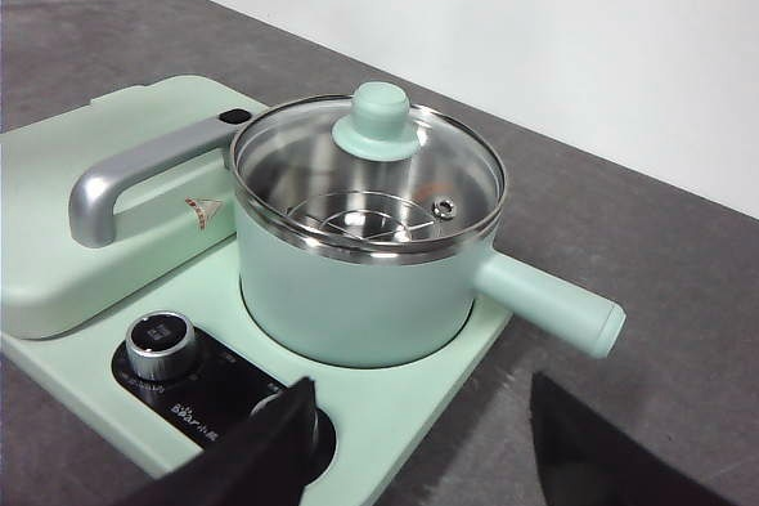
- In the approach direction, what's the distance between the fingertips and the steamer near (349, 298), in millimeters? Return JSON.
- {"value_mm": 163}
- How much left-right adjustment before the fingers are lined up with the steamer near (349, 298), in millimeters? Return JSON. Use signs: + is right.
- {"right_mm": -38}
